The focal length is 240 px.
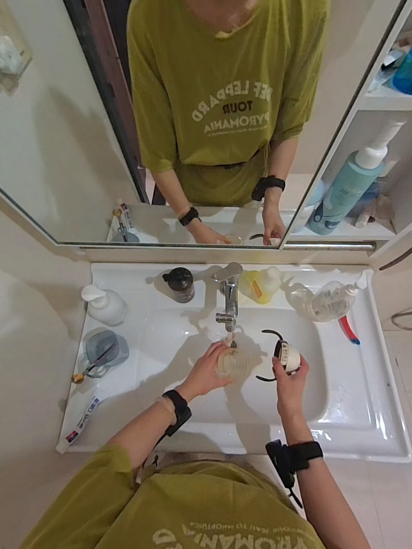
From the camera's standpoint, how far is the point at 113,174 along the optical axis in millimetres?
827

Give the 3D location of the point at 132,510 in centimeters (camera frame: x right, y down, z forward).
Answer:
(-9.1, 29.3, 29.4)

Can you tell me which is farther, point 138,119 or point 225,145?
point 225,145

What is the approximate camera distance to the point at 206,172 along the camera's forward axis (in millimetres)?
734

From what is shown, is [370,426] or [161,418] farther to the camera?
[370,426]

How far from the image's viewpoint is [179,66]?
49.3 centimetres

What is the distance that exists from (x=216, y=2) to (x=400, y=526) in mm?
1887

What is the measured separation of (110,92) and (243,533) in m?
1.072

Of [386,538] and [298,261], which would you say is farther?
[386,538]

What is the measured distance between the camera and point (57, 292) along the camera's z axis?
1.831 ft

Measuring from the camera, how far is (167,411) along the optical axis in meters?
0.482

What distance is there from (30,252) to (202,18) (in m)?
0.557

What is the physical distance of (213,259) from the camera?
2.346 feet

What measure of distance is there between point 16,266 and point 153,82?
472mm

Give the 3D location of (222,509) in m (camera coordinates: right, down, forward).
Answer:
(0.022, 0.321, 0.323)

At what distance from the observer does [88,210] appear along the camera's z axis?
684 millimetres

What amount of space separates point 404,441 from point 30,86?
3.568 feet

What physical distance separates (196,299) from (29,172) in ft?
1.681

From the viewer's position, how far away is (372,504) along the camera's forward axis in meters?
1.063

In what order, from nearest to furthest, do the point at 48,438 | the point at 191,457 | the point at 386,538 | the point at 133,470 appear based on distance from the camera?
the point at 133,470, the point at 48,438, the point at 191,457, the point at 386,538

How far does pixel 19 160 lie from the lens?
1.443 feet

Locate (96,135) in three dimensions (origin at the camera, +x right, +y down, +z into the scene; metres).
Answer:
(-0.329, -0.416, 0.711)

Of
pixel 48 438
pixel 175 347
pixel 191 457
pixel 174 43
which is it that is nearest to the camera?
pixel 174 43
